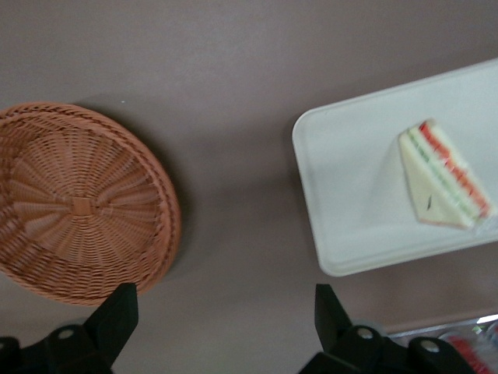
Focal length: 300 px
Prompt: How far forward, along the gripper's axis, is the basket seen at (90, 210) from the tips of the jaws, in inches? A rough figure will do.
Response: Looks like 11 inches.

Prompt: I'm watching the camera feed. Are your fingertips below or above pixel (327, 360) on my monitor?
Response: In the shot, the fingertips are above pixel (327, 360).

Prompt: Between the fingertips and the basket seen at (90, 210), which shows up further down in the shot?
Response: In the shot, the fingertips appear further down.

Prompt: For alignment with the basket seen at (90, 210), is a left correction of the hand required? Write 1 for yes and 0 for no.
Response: 1

